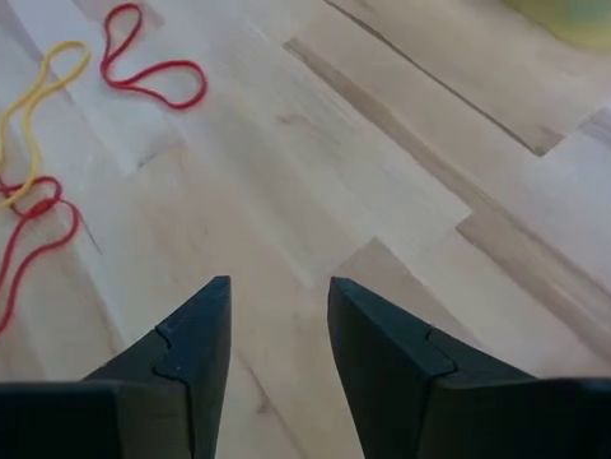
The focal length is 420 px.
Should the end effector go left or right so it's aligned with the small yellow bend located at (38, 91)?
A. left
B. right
A. left
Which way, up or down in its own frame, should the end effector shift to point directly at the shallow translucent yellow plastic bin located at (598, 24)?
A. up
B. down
A. up
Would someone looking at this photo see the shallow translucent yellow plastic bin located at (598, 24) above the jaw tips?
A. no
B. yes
B. yes
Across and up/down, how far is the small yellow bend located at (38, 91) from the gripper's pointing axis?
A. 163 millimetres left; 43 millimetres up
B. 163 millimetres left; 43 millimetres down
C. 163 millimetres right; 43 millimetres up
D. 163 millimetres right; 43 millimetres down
A. 163 millimetres left; 43 millimetres up
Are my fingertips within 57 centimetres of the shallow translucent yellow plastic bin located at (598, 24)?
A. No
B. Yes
B. Yes
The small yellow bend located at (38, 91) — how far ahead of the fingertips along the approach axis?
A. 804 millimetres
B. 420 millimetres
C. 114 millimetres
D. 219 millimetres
D. 219 millimetres
